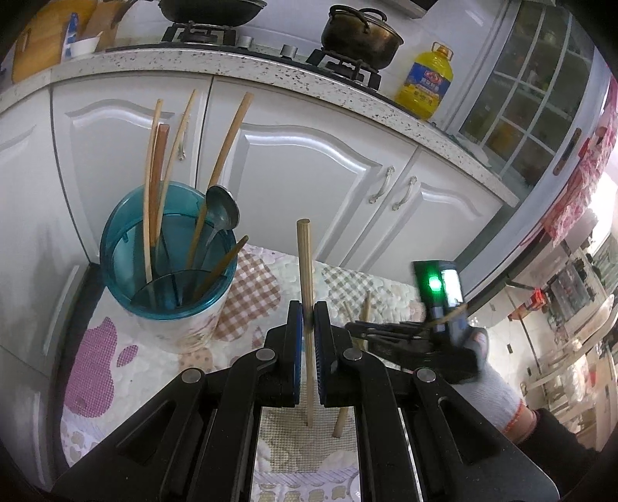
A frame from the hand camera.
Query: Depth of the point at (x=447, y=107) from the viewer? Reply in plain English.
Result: The distance between the camera and the point at (x=447, y=107) comes out to 83 centimetres.
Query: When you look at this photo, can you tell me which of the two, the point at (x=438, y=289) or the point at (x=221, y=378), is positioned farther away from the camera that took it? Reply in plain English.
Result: Between the point at (x=438, y=289) and the point at (x=221, y=378), the more distant from the lens is the point at (x=438, y=289).
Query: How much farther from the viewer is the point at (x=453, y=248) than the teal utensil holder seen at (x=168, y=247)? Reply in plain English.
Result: Subtracting the depth of the teal utensil holder seen at (x=168, y=247) from that of the point at (x=453, y=248) gives 52 centimetres.
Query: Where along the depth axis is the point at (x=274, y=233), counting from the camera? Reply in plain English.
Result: Relative to the camera, the point at (x=274, y=233) sits at a depth of 61 centimetres.
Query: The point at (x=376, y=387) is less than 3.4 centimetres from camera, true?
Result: no
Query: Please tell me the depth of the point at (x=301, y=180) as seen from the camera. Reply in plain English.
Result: The point at (x=301, y=180) has a depth from the camera of 50 centimetres.
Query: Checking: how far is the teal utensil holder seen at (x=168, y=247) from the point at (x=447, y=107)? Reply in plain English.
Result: From the teal utensil holder seen at (x=168, y=247) to the point at (x=447, y=107) it is 123 centimetres.
